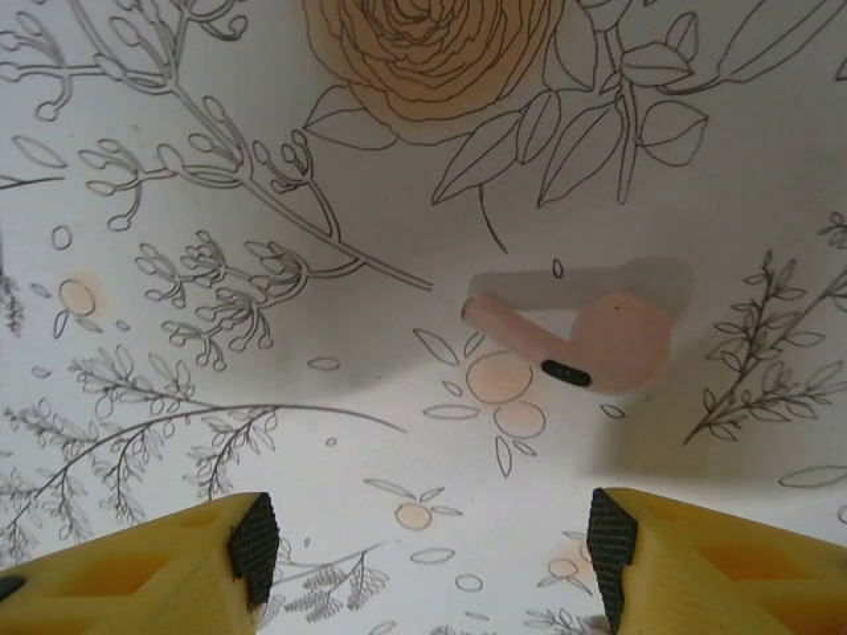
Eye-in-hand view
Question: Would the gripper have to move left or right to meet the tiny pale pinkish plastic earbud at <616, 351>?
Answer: The tiny pale pinkish plastic earbud at <616, 351>? right.

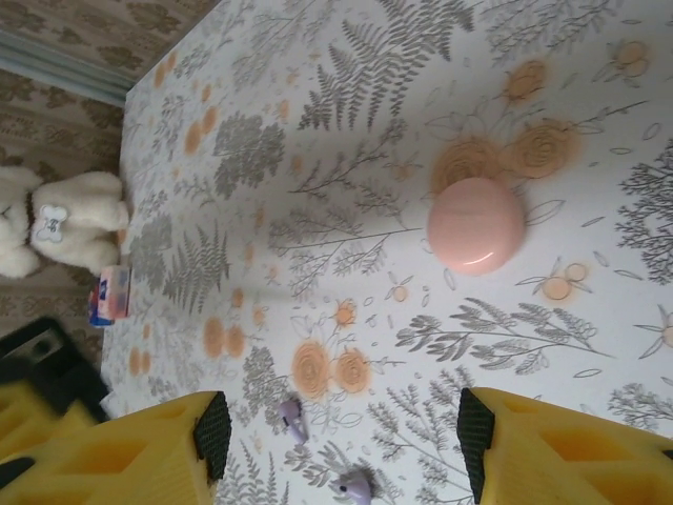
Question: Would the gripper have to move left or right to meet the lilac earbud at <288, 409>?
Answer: The lilac earbud at <288, 409>? left.

